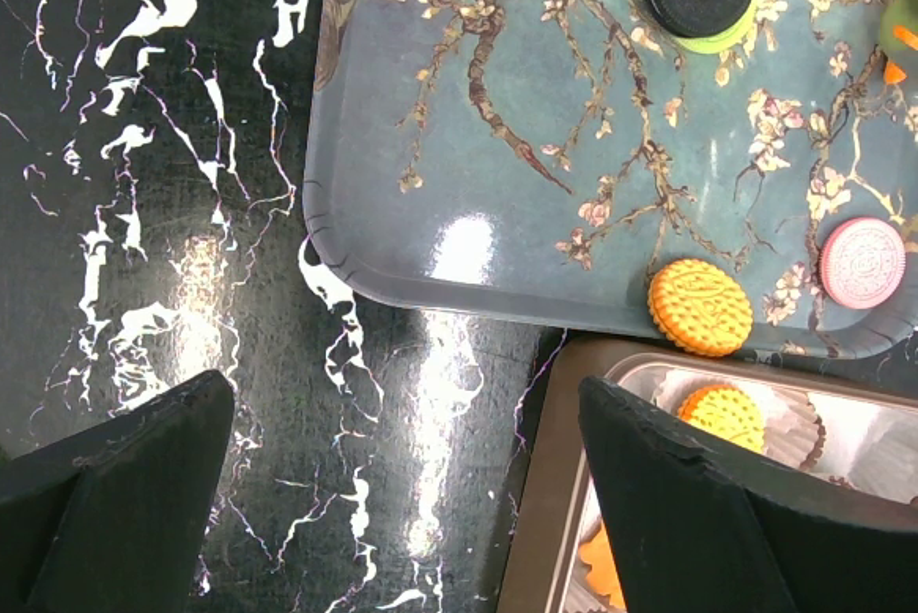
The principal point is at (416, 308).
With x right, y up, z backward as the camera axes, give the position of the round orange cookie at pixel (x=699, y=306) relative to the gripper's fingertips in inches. [5.0, 0.8, -4.8]
